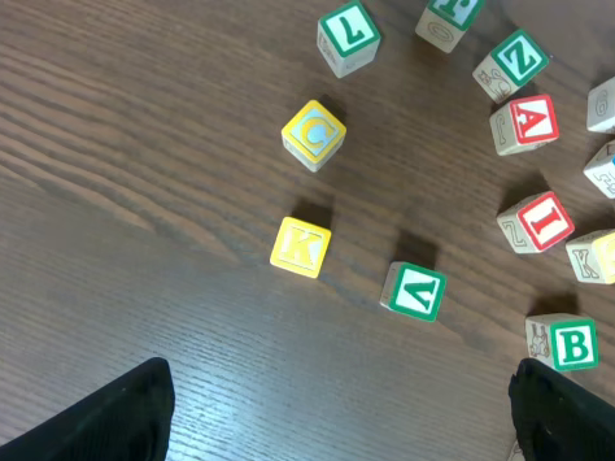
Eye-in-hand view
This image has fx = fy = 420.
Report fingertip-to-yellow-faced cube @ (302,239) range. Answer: The gap is 6.3 inches.
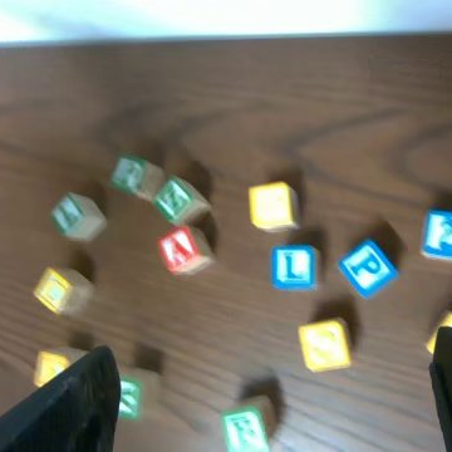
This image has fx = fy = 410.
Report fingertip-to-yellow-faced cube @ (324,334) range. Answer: The gap is 8.0 inches.
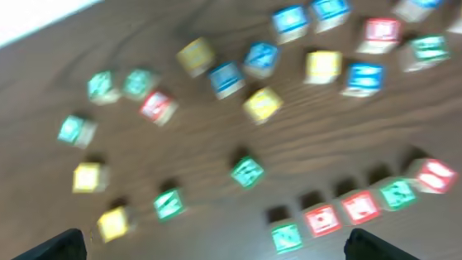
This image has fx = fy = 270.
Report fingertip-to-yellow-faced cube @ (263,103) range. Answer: The gap is 10.2 inches.
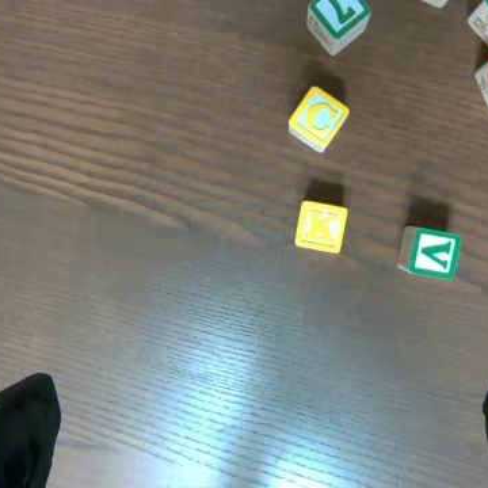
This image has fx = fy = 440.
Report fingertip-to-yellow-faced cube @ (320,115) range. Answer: The gap is 8.9 inches.
